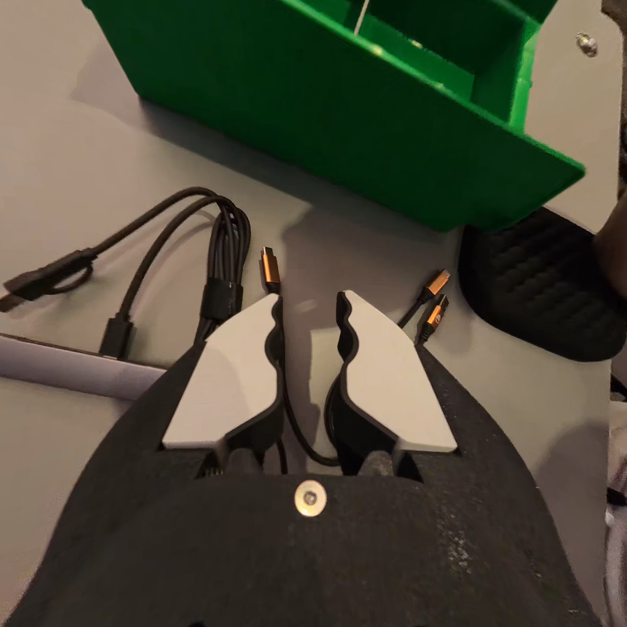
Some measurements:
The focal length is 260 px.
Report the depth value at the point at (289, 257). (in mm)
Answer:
198 millimetres
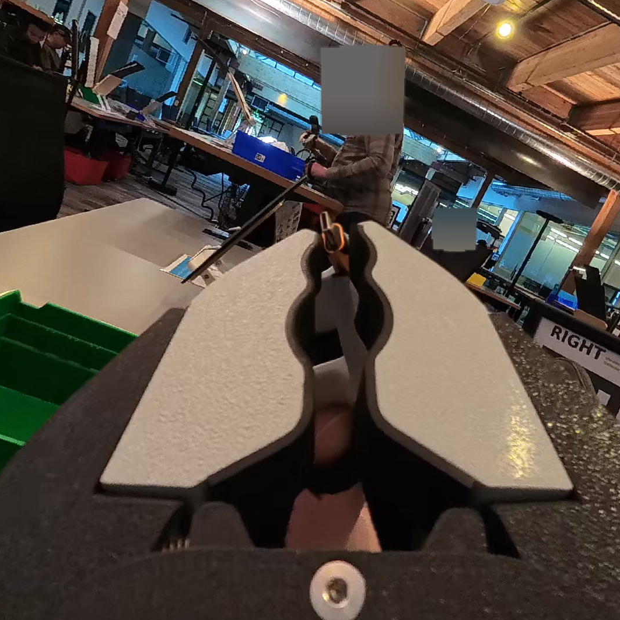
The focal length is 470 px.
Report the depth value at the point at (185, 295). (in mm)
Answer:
1103 millimetres
